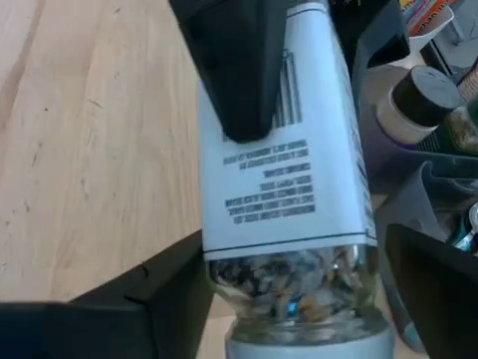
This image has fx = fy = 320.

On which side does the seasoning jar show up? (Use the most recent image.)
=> Right.
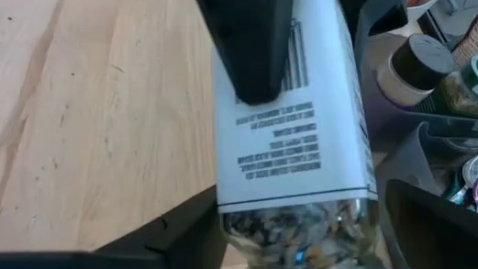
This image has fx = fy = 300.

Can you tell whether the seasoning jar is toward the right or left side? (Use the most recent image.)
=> Right.
